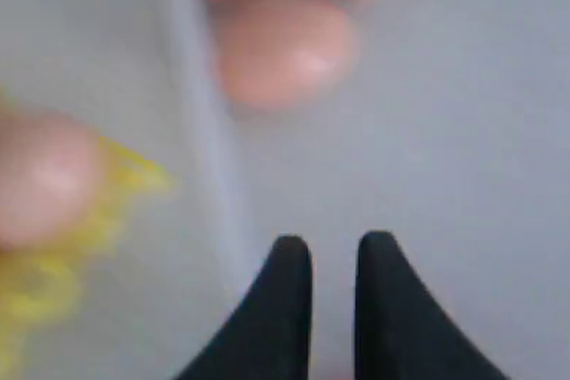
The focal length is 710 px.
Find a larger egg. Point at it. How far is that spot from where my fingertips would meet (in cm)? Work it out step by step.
Where the fingertips would meet: pixel (334, 283), depth ≈ 12.0 cm
Larger egg: pixel (25, 174), depth ≈ 20.3 cm
Forward = object depth - fingertip depth = 20.3 - 12.0 = 8.3 cm
Right of the fingertips ≈ -8.8 cm
Down from the fingertips ≈ -0.9 cm
Straight-line distance = sqrt(forward^2 + right^2 + down^2) = sqrt(8.3^2 + (-8.8)^2 + (-0.9)^2) = 12.1 cm
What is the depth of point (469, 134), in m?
0.314
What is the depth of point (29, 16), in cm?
29.2
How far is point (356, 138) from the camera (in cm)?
30.1
